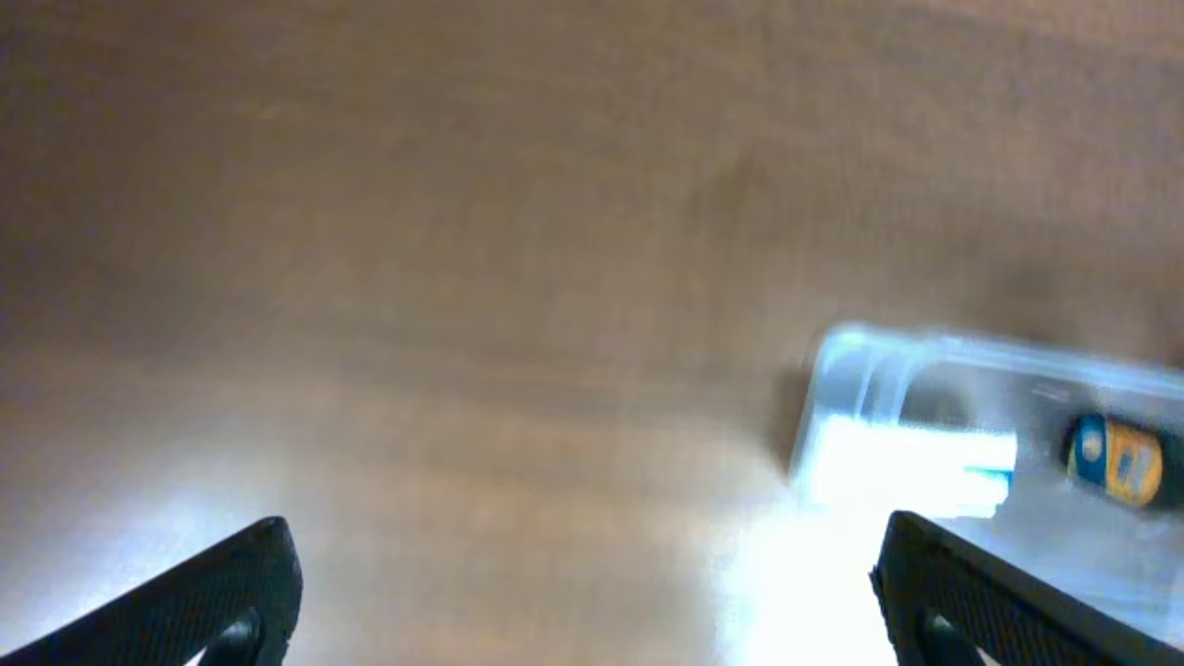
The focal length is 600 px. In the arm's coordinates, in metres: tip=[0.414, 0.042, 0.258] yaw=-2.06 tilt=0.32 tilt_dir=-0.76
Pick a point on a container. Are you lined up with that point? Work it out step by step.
Container: pixel (944, 413)
Where the gripper would land: (553, 323)
Error right in the picture ≈ 0.257 m
Error up in the picture ≈ -0.061 m
Picture right, in the arm's axes = (cos(yaw), sin(yaw)) = (cos(-2.06), sin(-2.06)) = (-0.470, -0.883)
Picture up, in the arm's axes = (-sin(yaw), cos(yaw)) = (0.883, -0.470)
Move = error right × picture right + error up × picture up = 0.257 × (-0.470, -0.883) + (-0.061) × (0.883, -0.470) = (-0.175, -0.198) m
New position = tip + move = (0.414, 0.042) + (-0.175, -0.198) = (0.239, -0.156) m
Length of the move = √((-0.175)² + (-0.198)²) = 0.264 m
Lined up (within 0.02 m)? 0.264 ≥ 0.02, so no
